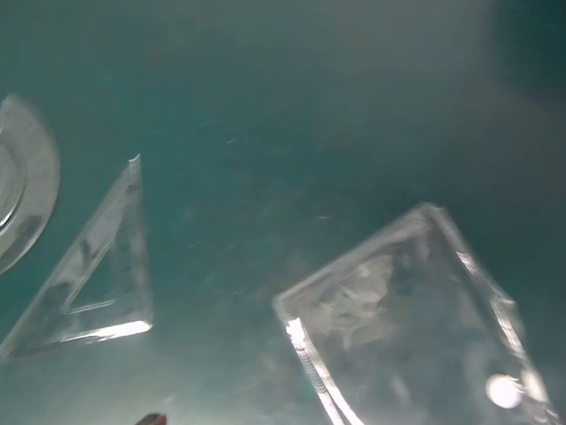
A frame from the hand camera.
- Does the camera see point 535,23 at a greater distance than point 190,6?
= No.
- Does the camera see the white snap at pixel 502,391 at a greater distance than point 241,311?
= No.
- Does the camera see point 467,212 at a greater distance than point 21,220?
= No.
